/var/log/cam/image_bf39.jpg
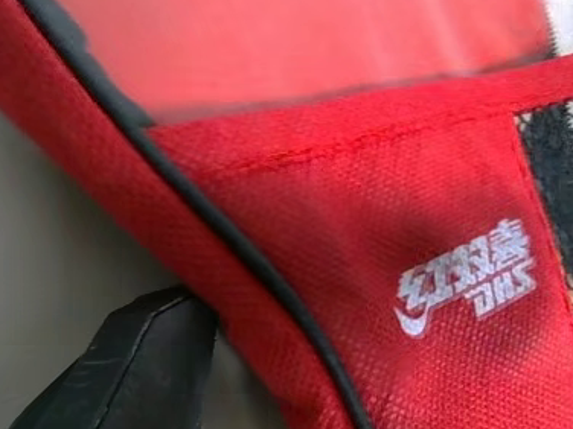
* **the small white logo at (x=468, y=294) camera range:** 10.9cm
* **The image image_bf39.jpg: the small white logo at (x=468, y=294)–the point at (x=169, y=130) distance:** 6.1cm
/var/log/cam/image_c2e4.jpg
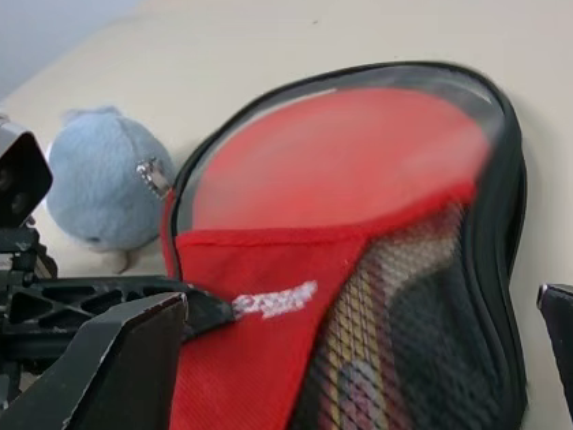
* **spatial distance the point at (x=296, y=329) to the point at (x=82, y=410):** 12.4cm
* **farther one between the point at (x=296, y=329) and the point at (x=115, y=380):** the point at (x=296, y=329)
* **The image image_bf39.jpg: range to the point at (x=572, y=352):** 11.9cm
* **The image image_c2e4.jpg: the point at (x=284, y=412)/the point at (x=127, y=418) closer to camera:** the point at (x=127, y=418)
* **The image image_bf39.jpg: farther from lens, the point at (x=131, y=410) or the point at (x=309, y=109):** the point at (x=309, y=109)
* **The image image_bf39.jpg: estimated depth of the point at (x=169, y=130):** 8.6cm
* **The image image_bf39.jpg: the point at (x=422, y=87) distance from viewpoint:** 11.6cm
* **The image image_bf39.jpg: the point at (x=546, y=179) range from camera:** 12.9cm
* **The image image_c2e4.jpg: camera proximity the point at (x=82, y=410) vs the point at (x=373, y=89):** the point at (x=82, y=410)
